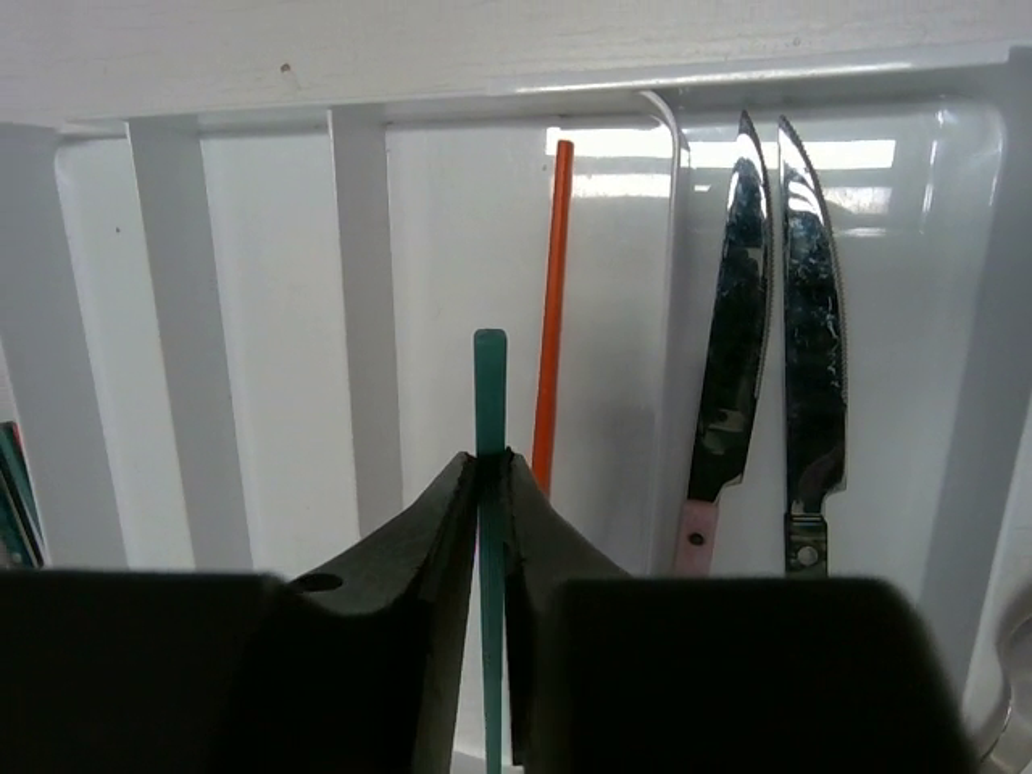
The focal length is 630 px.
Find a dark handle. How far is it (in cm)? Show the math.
Pixel: (803, 531)
Opposite edges: (786, 545), (826, 545)
Size in the image = 826 - 786 = 40 px
Actual size ~ 1.2 cm
Distance = focal length * actual size / size in the image = 630 * 1.2 / 40 = 18.9 cm
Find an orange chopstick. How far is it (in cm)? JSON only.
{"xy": [565, 153], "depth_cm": 19.7}
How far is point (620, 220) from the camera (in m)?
0.198
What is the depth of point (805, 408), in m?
0.193
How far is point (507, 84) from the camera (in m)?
0.183
